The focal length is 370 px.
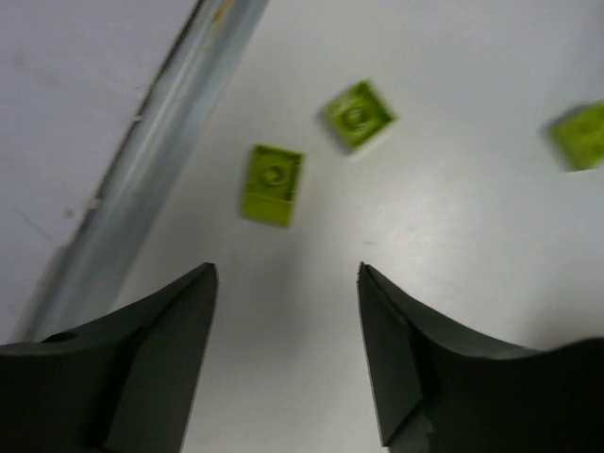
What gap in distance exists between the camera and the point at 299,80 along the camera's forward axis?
23.9 centimetres

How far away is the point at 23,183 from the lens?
243 millimetres

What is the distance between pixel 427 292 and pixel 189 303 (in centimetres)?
17.2

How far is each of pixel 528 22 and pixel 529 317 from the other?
18.9 cm

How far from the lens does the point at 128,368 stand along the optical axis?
0.076 metres

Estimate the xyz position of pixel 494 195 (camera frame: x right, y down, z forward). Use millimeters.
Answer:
(124, -23, 237)

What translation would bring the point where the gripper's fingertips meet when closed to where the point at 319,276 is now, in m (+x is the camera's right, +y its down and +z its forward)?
(0.018, 0.012, 0.095)

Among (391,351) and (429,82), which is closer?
(391,351)

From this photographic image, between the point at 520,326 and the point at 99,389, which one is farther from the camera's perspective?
the point at 520,326

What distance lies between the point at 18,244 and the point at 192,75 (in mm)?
163

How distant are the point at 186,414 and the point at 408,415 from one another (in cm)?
7.0

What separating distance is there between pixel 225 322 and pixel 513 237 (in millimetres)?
198

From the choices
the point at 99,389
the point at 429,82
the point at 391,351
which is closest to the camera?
the point at 99,389

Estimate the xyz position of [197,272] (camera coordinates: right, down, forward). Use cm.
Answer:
(-3.8, 1.4, 13.3)

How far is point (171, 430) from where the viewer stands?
102mm

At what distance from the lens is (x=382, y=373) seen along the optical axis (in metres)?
0.110

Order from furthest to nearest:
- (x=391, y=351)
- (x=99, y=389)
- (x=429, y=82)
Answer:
(x=429, y=82) > (x=391, y=351) > (x=99, y=389)

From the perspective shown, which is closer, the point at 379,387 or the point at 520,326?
the point at 379,387

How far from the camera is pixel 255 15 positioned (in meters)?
0.239

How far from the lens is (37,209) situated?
244mm

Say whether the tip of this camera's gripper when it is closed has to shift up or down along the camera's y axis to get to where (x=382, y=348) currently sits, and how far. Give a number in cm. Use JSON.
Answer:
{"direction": "down", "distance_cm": 1.8}

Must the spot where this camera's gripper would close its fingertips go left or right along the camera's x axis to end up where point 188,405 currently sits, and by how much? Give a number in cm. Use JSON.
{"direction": "left", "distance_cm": 3.0}

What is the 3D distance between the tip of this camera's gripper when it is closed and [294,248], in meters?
0.095

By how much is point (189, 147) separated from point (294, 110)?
7.4 cm

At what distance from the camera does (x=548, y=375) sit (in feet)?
0.138

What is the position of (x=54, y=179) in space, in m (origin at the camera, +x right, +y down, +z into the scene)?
(-0.164, -0.035, 0.242)

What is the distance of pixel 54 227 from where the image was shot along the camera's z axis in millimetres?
245
